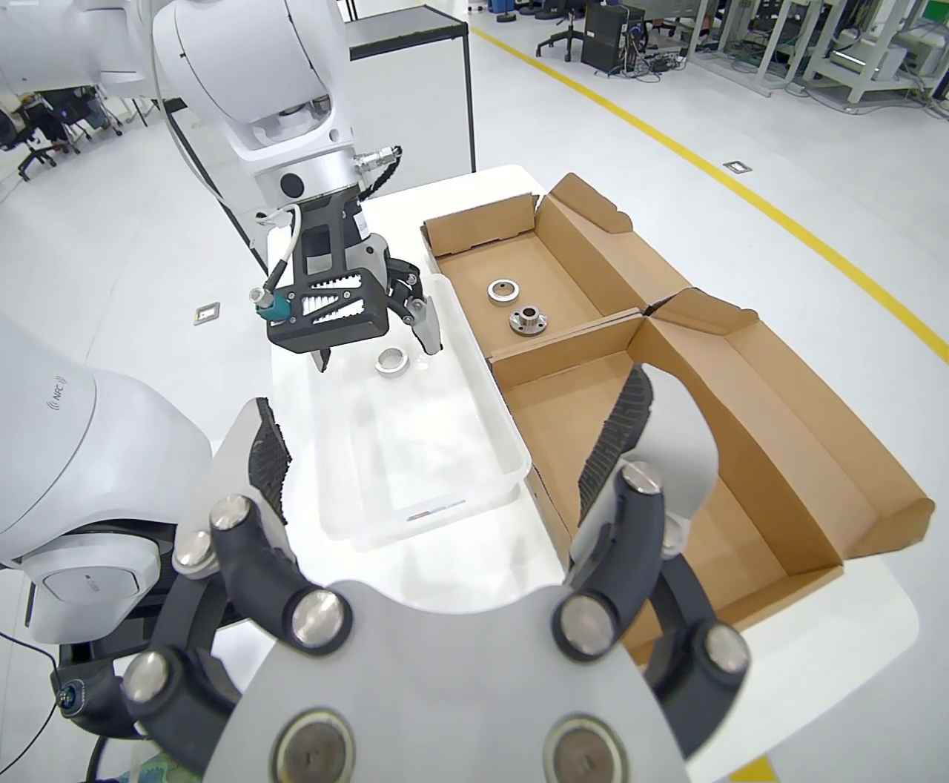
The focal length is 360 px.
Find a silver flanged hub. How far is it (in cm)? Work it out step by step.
Pixel: (527, 319)
Endpoints: (509, 321), (546, 321)
Apparent size = 546 - 509 = 37 px
Physical size: about 5.5 cm
Depth = focal length * physical size / apparent size = 360 * 5.5 / 37 = 53.5 cm
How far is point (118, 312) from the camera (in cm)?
166.5
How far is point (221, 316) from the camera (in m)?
1.548
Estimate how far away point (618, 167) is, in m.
2.046
